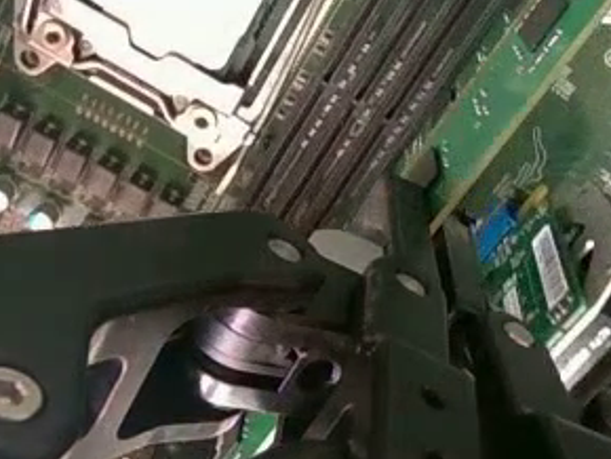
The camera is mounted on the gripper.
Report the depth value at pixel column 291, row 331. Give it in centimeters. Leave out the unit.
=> 11.5
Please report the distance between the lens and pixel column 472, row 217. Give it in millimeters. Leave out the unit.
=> 255
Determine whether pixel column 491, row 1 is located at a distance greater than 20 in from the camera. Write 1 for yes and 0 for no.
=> 0
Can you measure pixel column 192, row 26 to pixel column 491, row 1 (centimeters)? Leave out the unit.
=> 8.0
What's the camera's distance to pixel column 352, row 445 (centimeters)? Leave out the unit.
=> 8.8
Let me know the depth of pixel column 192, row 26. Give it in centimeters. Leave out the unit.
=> 22.9
